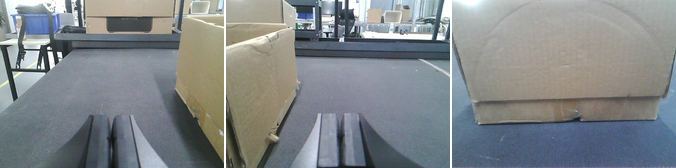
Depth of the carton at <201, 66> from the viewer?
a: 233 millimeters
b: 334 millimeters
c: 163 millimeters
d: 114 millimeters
b: 334 millimeters
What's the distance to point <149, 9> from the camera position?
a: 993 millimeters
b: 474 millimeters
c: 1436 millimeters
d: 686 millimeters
a: 993 millimeters
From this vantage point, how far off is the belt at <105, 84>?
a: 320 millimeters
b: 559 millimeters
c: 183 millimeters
b: 559 millimeters
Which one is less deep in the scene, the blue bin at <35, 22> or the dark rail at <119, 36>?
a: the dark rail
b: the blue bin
a: the dark rail
